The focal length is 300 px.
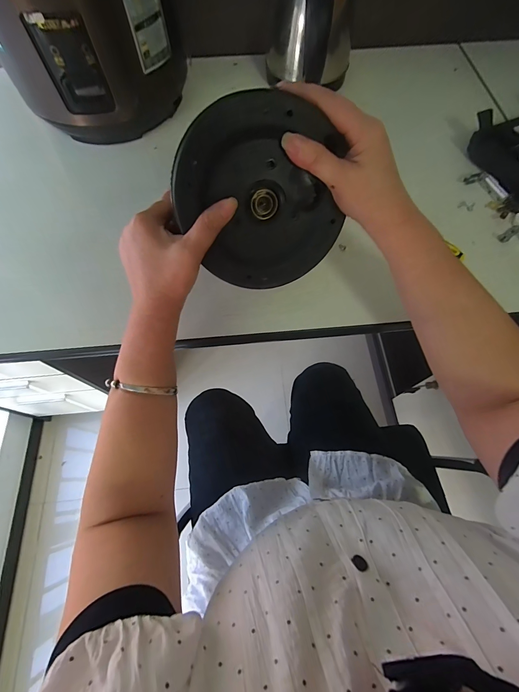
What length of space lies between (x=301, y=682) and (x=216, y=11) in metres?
0.905

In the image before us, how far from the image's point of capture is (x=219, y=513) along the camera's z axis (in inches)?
18.11

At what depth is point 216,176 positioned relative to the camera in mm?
244

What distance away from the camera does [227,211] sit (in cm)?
24.9

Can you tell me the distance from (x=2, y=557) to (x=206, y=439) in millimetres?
797

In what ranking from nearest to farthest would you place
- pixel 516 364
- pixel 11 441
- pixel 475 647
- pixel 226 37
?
pixel 475 647
pixel 516 364
pixel 226 37
pixel 11 441

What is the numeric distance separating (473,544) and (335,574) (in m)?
0.103

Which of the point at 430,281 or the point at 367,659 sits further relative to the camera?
the point at 430,281

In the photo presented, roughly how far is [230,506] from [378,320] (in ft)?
1.141

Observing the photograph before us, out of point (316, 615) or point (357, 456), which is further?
point (357, 456)

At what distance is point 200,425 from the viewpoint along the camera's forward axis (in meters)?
0.588

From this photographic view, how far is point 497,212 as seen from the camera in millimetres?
423

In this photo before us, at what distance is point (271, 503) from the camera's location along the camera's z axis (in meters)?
0.475

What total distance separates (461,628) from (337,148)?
1.112 feet

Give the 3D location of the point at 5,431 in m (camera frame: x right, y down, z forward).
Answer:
(-0.756, 0.256, 0.904)

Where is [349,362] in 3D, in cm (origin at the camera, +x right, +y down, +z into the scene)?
(32.2, 5.7, 108.3)

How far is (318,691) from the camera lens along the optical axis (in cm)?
15.2

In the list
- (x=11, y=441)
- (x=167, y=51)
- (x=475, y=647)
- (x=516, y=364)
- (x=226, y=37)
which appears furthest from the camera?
(x=11, y=441)

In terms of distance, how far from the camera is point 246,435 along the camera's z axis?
594 millimetres

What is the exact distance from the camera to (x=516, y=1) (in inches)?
25.77

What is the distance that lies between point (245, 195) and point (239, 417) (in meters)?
0.456

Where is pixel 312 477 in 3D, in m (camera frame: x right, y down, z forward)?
(0.085, 0.209, 0.484)
